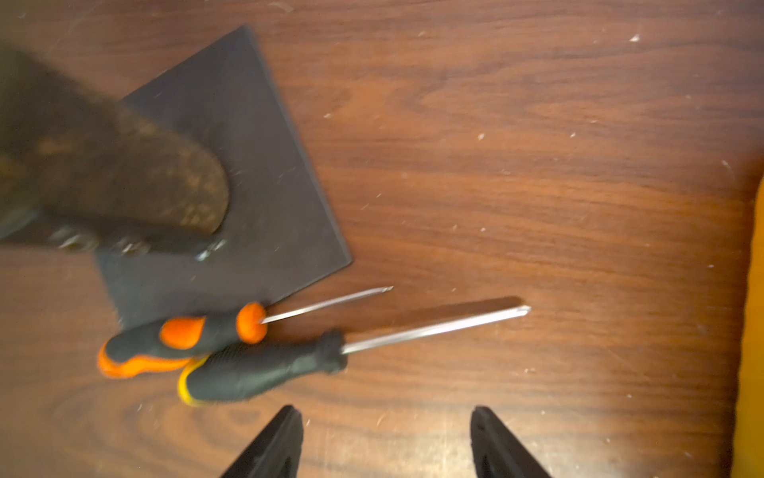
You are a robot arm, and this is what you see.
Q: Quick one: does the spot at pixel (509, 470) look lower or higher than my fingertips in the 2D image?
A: Lower.
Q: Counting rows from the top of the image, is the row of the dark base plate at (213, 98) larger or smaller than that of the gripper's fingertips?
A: Smaller.
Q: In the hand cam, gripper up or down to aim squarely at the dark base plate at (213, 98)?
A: Up.
